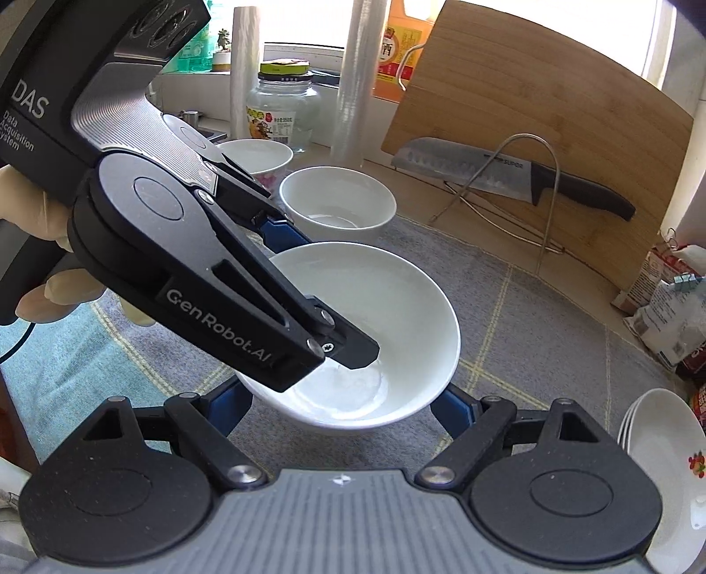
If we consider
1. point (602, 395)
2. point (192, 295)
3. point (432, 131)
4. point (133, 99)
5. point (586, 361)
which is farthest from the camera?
point (432, 131)

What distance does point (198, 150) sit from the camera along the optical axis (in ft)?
0.448

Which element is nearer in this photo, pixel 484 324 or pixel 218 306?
pixel 218 306

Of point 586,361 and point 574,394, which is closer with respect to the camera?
point 574,394

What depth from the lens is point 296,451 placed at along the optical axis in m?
0.184

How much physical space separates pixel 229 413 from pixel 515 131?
380 mm

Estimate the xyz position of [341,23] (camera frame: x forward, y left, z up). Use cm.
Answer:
(47.7, 0.0, 55.5)

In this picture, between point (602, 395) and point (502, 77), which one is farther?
point (502, 77)

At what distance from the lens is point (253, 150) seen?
1.224 feet

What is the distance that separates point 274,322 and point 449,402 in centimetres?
6.9

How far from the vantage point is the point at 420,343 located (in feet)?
0.494

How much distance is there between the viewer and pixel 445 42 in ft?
0.978

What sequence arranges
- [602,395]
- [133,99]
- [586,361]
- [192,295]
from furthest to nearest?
[586,361] → [602,395] → [133,99] → [192,295]

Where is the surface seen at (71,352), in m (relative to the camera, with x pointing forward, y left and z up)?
(0.198, 0.219, -0.041)

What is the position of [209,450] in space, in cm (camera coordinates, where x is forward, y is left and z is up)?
(6.3, 2.9, -3.3)

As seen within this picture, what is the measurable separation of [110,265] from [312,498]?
0.067 meters

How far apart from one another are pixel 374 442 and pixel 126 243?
180 millimetres

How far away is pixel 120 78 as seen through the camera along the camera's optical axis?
7.7 centimetres

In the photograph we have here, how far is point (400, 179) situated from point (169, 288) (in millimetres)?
446

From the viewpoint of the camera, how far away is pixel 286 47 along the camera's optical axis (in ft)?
1.744

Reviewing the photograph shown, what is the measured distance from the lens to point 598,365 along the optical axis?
257 millimetres

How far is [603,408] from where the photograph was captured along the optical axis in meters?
0.222

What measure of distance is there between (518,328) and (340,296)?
0.200m
